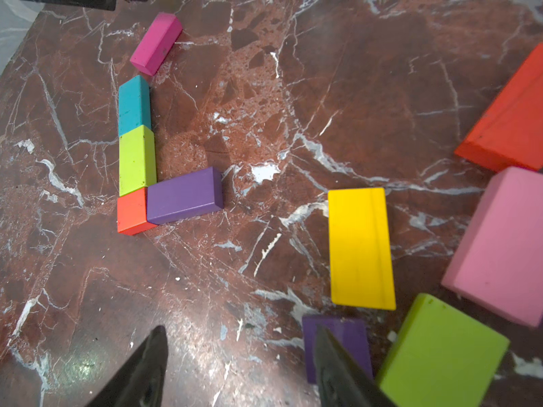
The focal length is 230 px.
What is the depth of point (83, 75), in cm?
30.3
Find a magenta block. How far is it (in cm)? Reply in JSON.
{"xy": [165, 28], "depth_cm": 23.7}
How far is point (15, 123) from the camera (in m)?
0.343
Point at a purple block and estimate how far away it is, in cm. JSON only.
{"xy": [188, 195], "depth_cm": 17.2}
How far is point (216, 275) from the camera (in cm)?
16.4
